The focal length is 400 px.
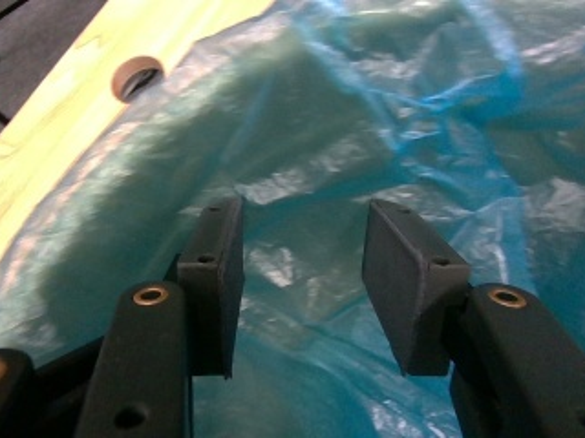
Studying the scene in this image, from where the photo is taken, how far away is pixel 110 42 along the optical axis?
35.7 cm

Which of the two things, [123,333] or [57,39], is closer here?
[123,333]

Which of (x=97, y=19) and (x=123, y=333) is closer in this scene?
(x=123, y=333)

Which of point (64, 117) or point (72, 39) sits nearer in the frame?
point (64, 117)

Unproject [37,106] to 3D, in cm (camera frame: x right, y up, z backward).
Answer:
(-23.1, 10.2, -34.5)

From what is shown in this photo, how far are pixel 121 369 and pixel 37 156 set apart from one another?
34.7 cm

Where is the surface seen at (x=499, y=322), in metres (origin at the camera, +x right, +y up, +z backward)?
(0.033, -0.016, -0.065)

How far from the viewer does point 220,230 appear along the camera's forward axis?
8.7 centimetres

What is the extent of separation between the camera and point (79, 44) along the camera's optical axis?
0.362m

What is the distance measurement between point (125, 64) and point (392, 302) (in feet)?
1.142

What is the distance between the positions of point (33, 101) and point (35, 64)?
1.035m

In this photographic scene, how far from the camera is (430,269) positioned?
0.075 m

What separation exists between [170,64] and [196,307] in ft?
1.051

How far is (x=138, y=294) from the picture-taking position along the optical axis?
0.068 metres

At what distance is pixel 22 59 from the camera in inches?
45.83

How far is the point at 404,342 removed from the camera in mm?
83

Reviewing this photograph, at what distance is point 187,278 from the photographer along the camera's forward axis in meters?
0.072

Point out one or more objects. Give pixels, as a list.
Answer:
- crumpled bag (393, 137)
